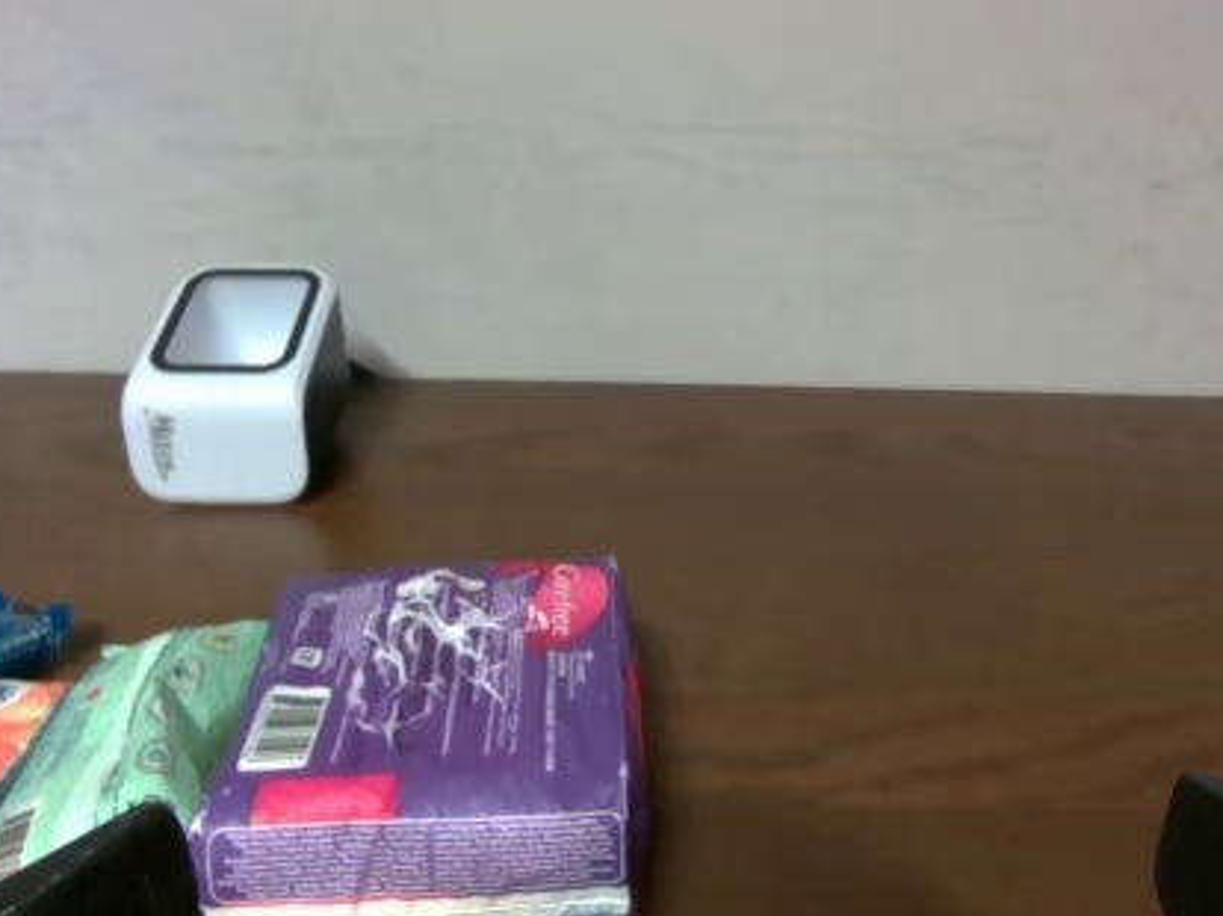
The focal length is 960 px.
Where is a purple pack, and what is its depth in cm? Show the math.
Pixel: (418, 825)
Edge pixels: (223, 764), (643, 753)
Size in pixels = sqrt((643 - 223)^2 + (764 - 753)^2) = 420 px
Physical size ≈ 11.2 cm
Distance = focal length * physical size / size in pixels = 960 * 11.2 / 420 = 25.6 cm
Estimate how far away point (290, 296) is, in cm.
49.4
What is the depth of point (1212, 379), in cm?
59.5
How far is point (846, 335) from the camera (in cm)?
58.6
